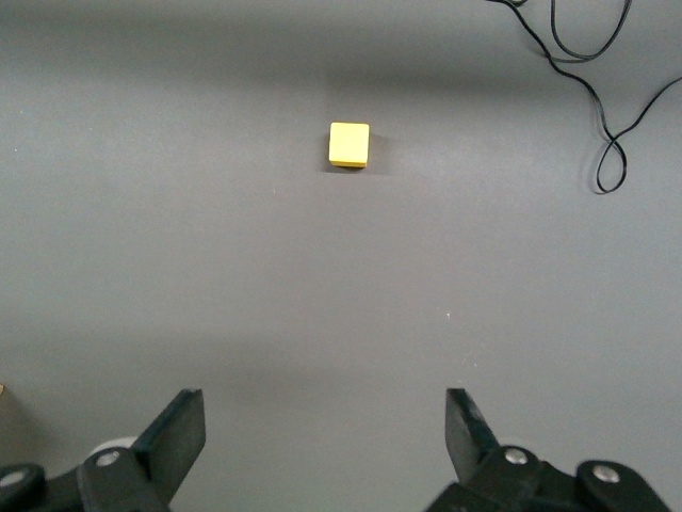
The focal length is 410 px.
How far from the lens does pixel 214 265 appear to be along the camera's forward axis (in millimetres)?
609

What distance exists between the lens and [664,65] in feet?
1.812

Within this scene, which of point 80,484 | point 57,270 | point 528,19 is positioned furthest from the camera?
point 57,270

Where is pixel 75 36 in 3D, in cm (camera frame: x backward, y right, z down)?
(-58.7, -38.6, -31.7)

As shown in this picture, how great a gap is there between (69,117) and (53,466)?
54.4 cm

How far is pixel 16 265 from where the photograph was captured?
0.624 meters

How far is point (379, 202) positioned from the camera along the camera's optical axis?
0.588m

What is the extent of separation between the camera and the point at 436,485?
624 mm

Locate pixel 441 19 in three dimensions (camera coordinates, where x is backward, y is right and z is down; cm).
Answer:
(-56.1, 13.4, -32.6)

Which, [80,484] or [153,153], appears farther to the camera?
[153,153]

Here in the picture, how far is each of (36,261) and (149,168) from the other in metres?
0.231

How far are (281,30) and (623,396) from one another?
71.9 cm

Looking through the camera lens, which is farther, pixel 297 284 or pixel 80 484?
pixel 297 284

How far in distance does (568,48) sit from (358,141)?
0.317 meters

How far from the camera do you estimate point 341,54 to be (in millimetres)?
572

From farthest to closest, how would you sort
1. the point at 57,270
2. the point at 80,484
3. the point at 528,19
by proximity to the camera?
1. the point at 57,270
2. the point at 528,19
3. the point at 80,484

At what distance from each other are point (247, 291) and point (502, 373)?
394 mm

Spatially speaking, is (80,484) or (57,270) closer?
(80,484)

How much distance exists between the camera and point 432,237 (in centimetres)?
58.9

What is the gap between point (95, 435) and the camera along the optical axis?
644mm

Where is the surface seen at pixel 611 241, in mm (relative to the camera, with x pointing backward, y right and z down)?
(-577, 377, -23)

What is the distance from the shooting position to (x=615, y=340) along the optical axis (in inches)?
23.23

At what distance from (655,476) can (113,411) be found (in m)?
0.826
